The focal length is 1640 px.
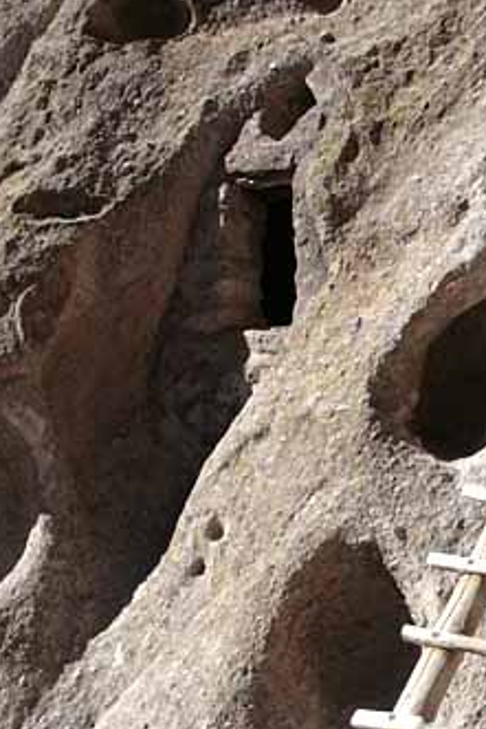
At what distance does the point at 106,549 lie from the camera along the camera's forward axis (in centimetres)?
658

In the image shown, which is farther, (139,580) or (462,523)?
(139,580)

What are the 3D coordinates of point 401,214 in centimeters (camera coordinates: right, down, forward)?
(59, -55, 612)

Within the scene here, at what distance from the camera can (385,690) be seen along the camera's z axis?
5501 mm

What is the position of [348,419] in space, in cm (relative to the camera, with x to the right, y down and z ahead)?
(36, 19, 563)

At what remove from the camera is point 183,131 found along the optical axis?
6940mm

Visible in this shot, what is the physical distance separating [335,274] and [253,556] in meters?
1.19

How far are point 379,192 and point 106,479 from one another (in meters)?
1.63

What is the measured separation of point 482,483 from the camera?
538 centimetres

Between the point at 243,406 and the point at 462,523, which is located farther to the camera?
the point at 243,406

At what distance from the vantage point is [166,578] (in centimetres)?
601

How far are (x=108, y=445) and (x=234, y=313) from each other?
29.6 inches

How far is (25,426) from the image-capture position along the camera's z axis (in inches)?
264

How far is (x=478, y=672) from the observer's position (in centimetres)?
502

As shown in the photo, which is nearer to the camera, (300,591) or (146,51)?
(300,591)

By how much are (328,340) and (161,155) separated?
1352 mm

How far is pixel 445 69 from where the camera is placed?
6.50 m

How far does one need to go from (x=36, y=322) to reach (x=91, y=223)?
476 mm

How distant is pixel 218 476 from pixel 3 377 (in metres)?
1.14

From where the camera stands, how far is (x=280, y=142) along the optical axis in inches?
265

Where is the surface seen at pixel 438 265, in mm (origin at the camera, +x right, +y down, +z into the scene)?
(677, -342, 5705)
